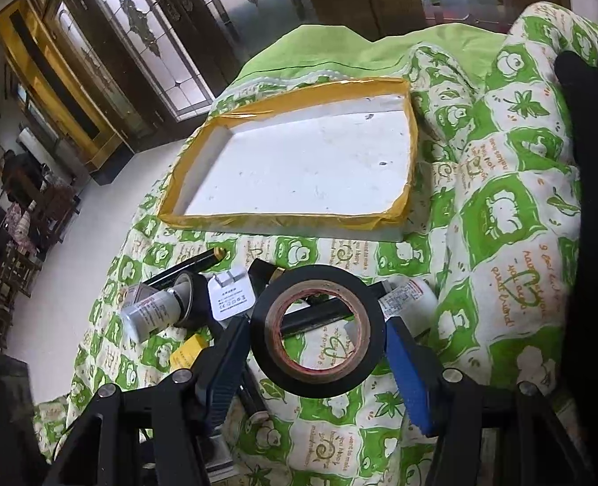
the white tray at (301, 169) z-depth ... 30.1 centimetres
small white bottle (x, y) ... (409, 302)
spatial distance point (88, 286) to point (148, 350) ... 172.5 centimetres
